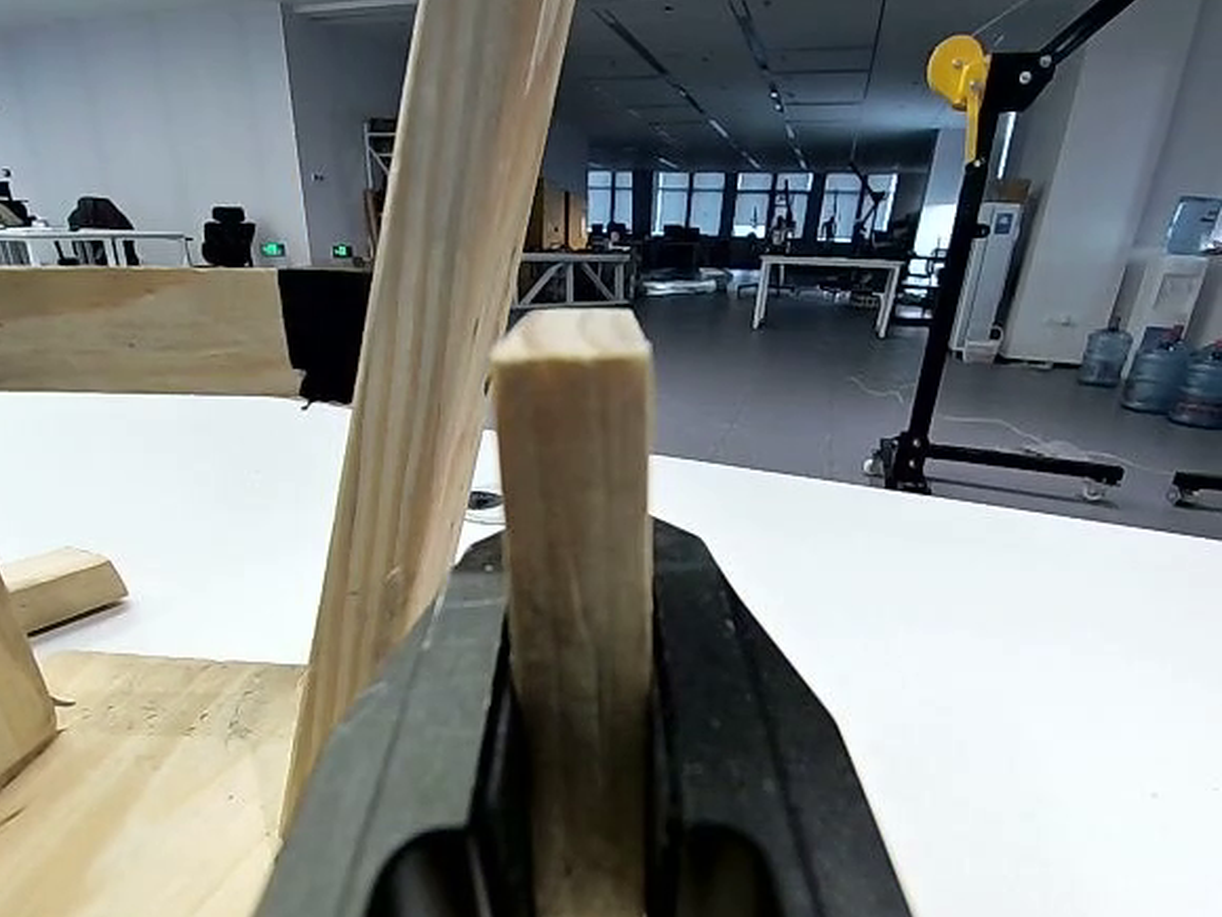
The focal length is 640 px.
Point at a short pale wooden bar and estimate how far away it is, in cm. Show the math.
Location: (574, 599)
Opposite edges: (510, 642), (652, 642)
Span in the image = 652 - 510 = 142 px
True span ~ 1.4 cm
Distance = focal length * true span / span in the image = 640 * 1.4 / 142 = 6.3 cm
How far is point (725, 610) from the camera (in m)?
0.070
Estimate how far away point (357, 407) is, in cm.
10.1
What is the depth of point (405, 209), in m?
0.092
